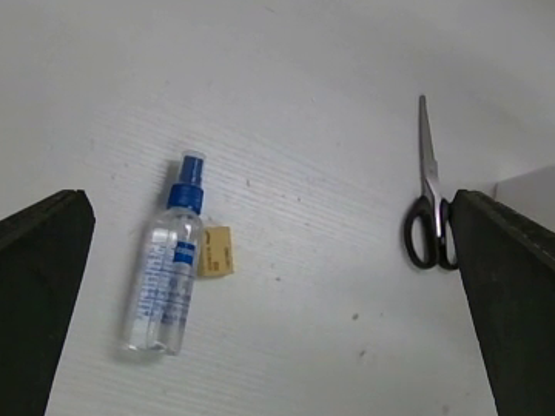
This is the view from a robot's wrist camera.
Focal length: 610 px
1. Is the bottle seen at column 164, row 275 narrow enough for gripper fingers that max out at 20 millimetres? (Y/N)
N
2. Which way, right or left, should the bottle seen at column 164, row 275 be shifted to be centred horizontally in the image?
Right
